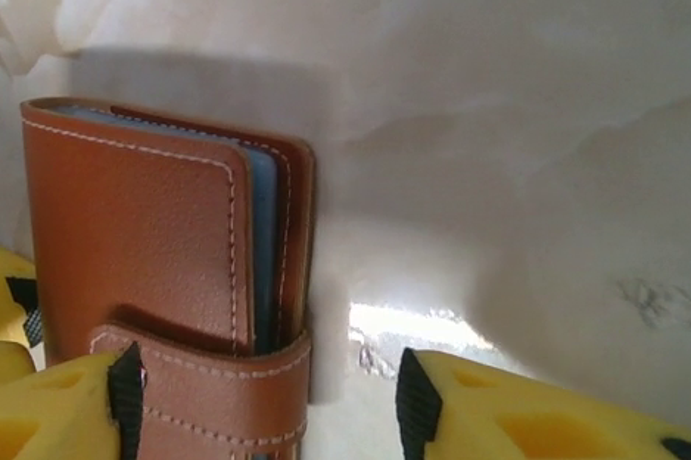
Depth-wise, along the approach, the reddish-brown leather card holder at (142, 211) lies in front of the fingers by 1.3 inches.
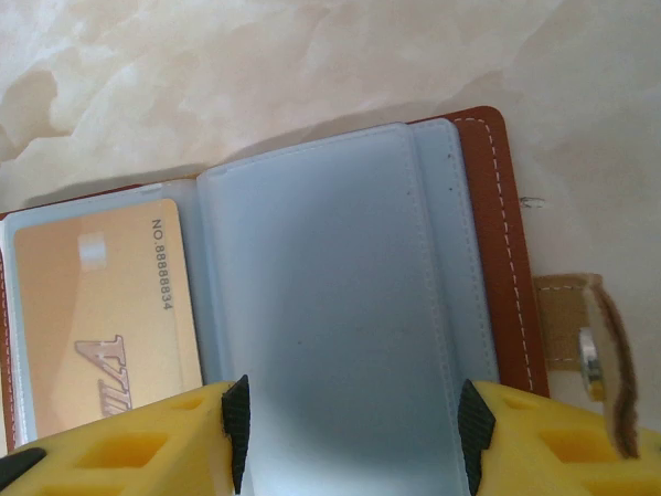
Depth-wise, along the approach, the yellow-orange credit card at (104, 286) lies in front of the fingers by 1.4 inches.
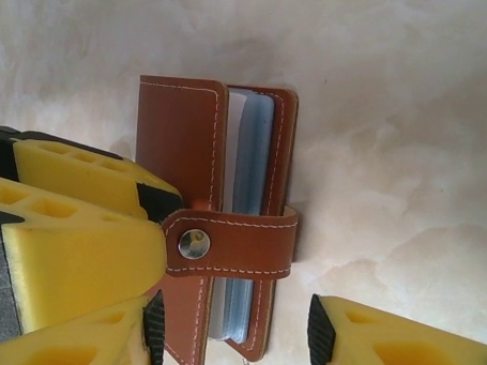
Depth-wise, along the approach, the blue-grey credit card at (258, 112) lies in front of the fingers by 2.5 inches.
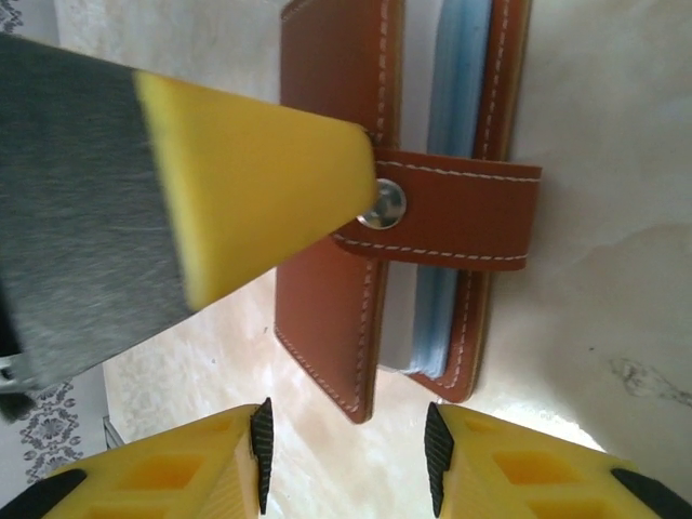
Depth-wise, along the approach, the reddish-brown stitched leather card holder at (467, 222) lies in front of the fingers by 0.4 inches.
